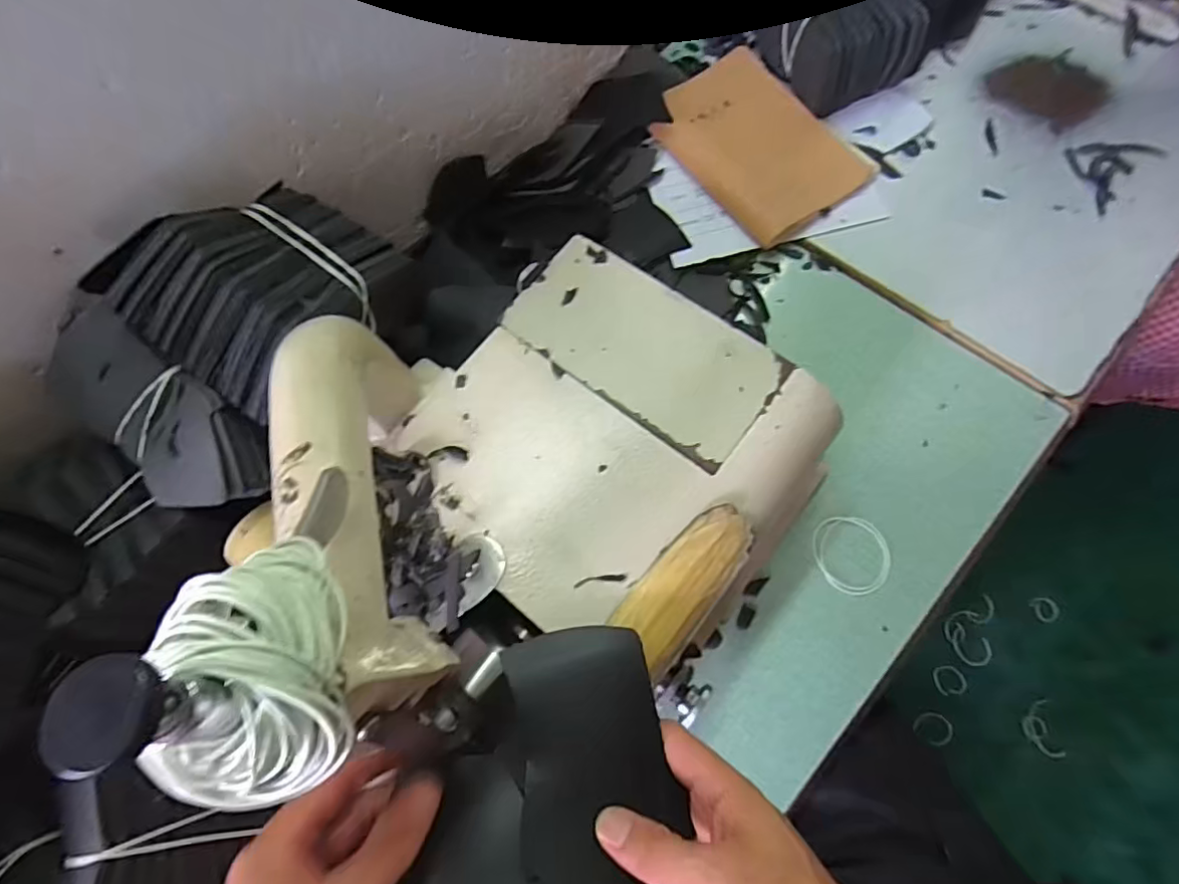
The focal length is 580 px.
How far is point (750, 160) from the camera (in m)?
0.569
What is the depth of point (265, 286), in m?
0.324
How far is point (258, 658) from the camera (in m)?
0.146
